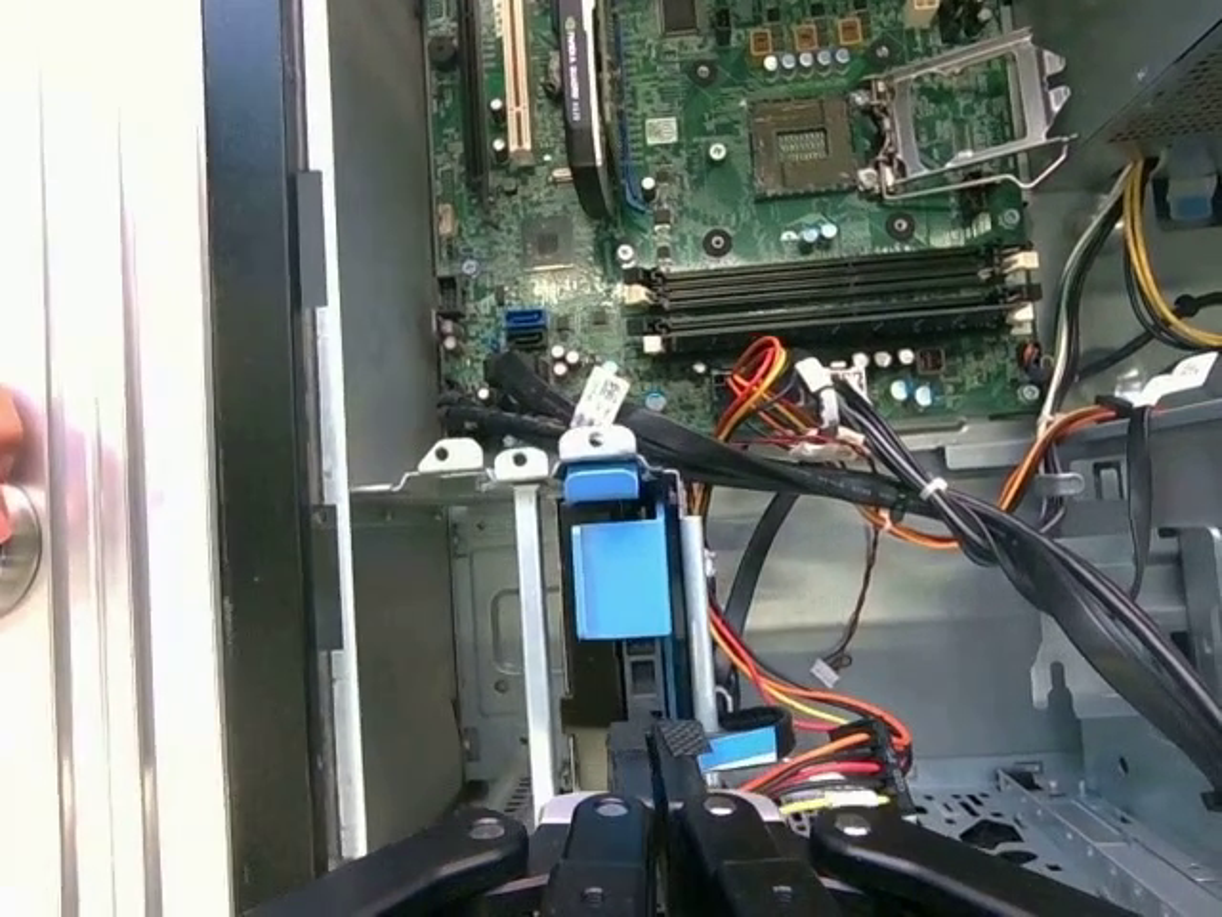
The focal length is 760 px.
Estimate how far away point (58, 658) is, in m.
0.350
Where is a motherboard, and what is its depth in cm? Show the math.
Position in the image: (663, 172)
Edges: (434, 214), (1024, 214)
Size in the image = 1024 - 434 = 590 px
Physical size ~ 24.4 cm
Distance = focal length * physical size / size in the image = 760 * 24.4 / 590 = 31.4 cm
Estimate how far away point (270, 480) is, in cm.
16.3
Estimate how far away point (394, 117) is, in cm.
28.6
